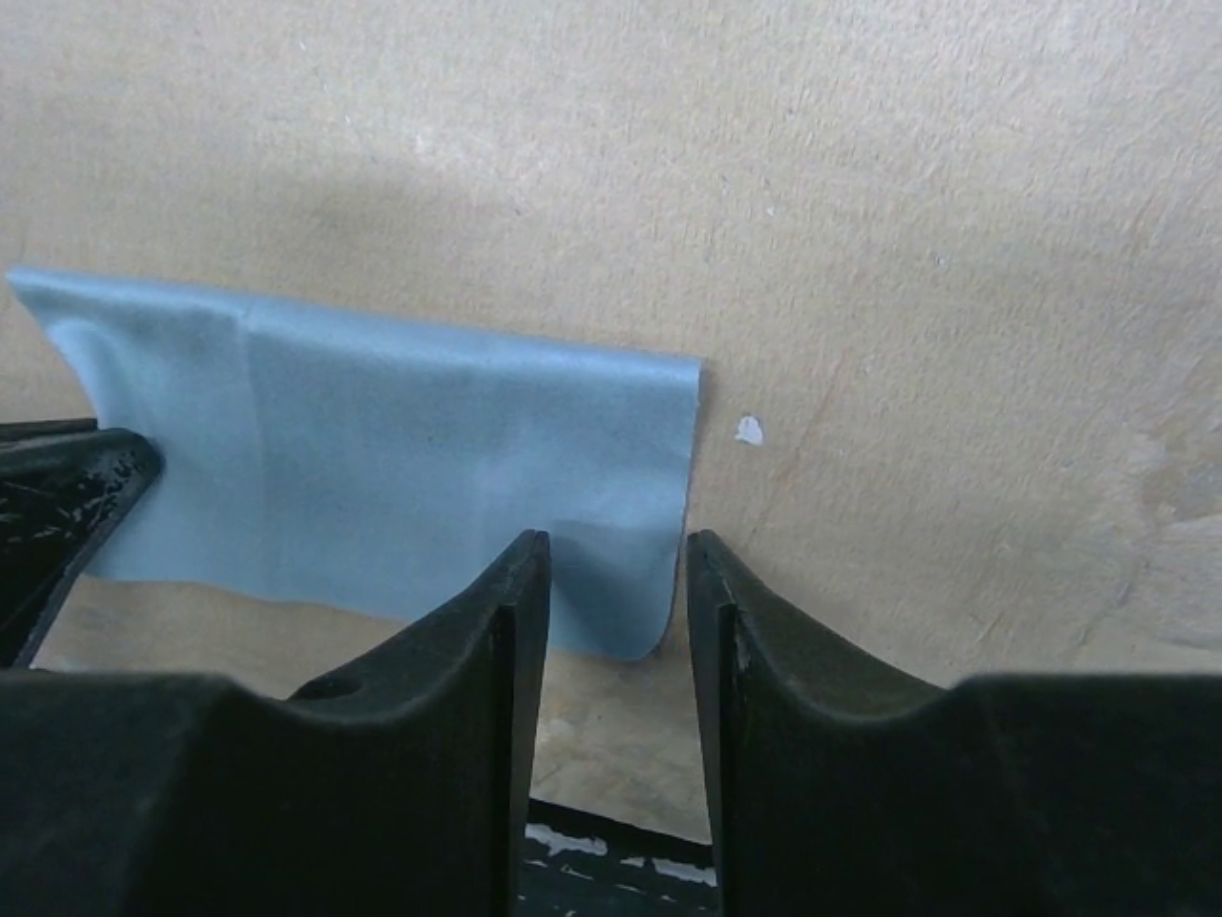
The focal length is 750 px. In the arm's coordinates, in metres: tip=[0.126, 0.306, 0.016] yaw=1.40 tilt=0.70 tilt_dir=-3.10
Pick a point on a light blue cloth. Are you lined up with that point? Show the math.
Light blue cloth: pixel (358, 459)
Where the gripper would land if lowered straight down: (622, 540)
Gap right in the image ≈ -0.055 m
Gap up in the image ≈ 0.016 m
Image right, in the arm's axes = (cos(yaw), sin(yaw)) = (cos(1.40), sin(1.40)) = (0.170, 0.985)
Image up, in the arm's axes = (-sin(yaw), cos(yaw)) = (-0.985, 0.170)
Move = gap right * image right + gap up * image up = -0.055 * (0.170, 0.985) + 0.016 * (-0.985, 0.170) = (-0.025, -0.051) m
New position = tip + move = (0.126, 0.306) + (-0.025, -0.051) = (0.101, 0.255) m
Length of the move = sqrt((-0.025)^2 + (-0.051)^2) = 0.057 m
Lined up (within 0.02 m)? 0.057 >= 0.02, so no
